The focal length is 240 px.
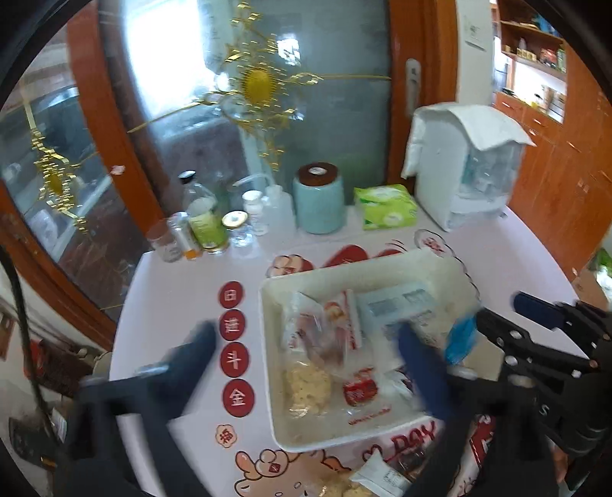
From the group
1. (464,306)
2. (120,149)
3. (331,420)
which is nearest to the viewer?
(331,420)

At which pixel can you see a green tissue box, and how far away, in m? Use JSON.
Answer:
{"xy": [384, 206], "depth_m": 0.473}

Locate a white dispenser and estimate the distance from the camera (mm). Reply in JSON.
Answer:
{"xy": [463, 164], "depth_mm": 339}

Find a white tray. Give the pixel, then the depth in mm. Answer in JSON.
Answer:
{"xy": [269, 366], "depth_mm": 264}

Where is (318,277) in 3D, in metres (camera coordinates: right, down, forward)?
(0.021, 0.027, 0.352)

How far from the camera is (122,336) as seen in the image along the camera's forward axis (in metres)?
0.381

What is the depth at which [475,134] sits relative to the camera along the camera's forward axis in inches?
11.24

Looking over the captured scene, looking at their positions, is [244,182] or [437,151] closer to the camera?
[437,151]

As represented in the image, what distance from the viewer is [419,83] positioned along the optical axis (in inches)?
15.01

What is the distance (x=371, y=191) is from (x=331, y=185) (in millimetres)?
112

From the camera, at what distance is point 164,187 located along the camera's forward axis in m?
0.465

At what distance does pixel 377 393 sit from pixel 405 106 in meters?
0.577

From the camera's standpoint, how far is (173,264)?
508 mm

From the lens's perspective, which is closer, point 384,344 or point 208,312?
point 384,344

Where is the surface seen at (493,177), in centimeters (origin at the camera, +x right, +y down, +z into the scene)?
(43.1, -18.6, 38.0)

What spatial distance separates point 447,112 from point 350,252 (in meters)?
0.346

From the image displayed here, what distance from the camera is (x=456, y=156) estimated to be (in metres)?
0.348

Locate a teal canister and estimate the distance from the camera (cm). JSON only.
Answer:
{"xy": [317, 198], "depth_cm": 45.0}

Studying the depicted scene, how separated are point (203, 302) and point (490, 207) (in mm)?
666

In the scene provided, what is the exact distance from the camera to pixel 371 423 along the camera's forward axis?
9.94 inches

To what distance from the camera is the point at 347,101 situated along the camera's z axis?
0.420 m
